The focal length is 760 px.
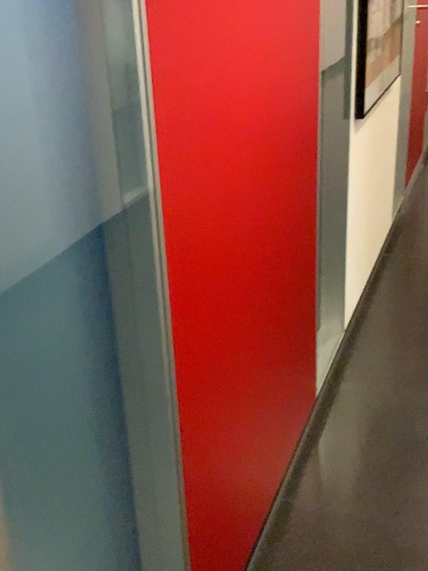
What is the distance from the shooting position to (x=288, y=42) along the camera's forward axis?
69.1 inches

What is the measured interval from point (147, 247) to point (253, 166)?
0.54 m

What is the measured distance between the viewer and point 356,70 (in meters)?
2.56

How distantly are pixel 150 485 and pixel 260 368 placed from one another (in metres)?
0.53

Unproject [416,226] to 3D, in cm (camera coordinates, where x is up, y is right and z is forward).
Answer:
(32, 110, 414)

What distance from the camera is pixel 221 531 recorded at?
1.63 meters

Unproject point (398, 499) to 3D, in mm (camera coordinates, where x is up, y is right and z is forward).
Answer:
(-579, 501, 2057)

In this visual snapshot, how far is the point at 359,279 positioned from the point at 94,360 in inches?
84.0

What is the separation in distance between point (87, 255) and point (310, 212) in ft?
3.68

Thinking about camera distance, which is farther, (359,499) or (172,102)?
(359,499)

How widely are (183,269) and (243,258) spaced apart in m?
0.35

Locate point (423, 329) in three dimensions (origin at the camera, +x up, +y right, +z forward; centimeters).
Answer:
(-17, 82, 297)

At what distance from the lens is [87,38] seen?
1.04 m

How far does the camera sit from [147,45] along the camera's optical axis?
3.37 ft

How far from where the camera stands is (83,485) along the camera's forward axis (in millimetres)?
1187

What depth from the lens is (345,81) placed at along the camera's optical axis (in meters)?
2.42

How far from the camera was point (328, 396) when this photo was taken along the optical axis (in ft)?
8.36

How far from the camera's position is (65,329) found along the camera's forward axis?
1.11 metres

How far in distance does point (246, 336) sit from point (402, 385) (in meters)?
1.15
